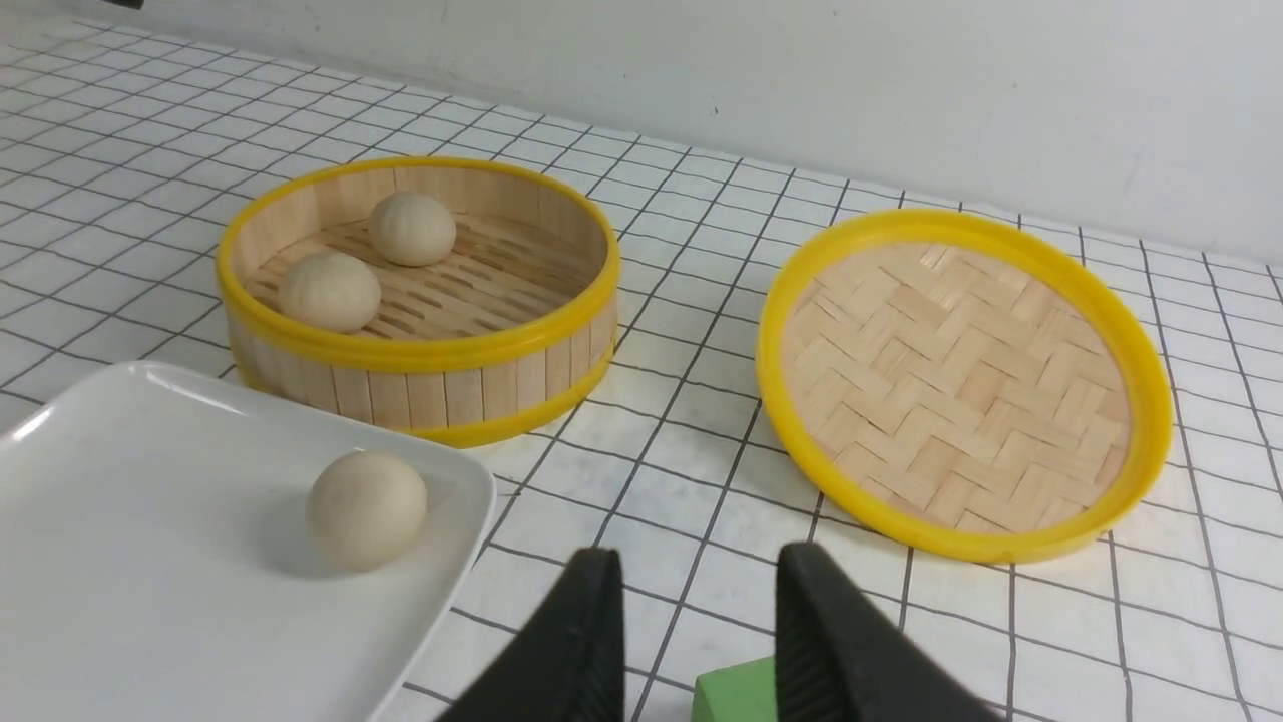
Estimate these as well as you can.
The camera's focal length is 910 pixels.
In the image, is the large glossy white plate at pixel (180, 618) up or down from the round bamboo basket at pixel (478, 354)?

Down.

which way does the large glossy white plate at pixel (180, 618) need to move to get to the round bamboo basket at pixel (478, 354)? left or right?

Right.

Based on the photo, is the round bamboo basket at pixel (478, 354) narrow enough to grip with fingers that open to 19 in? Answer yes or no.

Yes.

